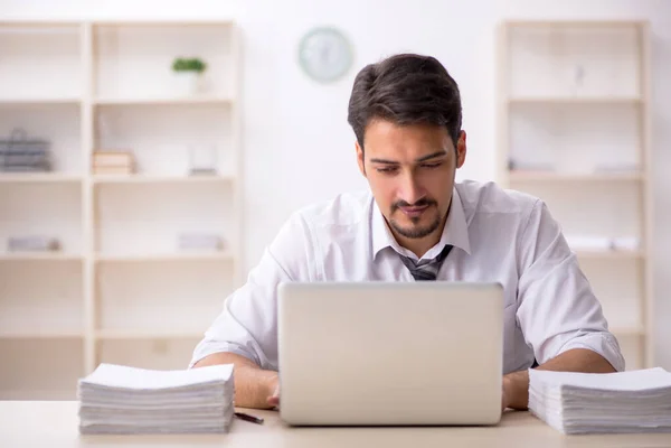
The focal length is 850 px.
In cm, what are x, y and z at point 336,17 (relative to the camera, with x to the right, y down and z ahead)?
(0, -113, 464)

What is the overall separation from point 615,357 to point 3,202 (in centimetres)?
381

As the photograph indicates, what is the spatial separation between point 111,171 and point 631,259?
9.35 ft

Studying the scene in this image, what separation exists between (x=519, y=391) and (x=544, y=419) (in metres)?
0.09

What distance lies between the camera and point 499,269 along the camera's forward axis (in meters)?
1.96

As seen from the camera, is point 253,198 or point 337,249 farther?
point 253,198

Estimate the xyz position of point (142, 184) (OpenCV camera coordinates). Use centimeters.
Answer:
(-106, -22, 464)

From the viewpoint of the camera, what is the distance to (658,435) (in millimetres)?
1271

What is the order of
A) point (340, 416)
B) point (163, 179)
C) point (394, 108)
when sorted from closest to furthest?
point (340, 416), point (394, 108), point (163, 179)

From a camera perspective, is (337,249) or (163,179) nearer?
(337,249)

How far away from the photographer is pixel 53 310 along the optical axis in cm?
467

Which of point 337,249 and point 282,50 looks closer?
point 337,249

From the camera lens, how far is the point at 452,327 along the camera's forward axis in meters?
1.24

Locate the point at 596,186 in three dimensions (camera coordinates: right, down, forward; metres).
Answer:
(1.43, -0.21, 4.66)

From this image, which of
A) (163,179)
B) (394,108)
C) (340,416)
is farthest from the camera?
(163,179)

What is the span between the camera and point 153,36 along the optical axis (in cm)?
466

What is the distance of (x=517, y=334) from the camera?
200cm

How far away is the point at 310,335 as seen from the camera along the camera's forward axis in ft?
4.09

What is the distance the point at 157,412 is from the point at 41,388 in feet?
12.2

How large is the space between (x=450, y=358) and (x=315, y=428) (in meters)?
0.24

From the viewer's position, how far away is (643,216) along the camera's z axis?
181 inches

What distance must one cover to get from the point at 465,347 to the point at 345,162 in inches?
135

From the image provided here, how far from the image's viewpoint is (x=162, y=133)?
4648mm
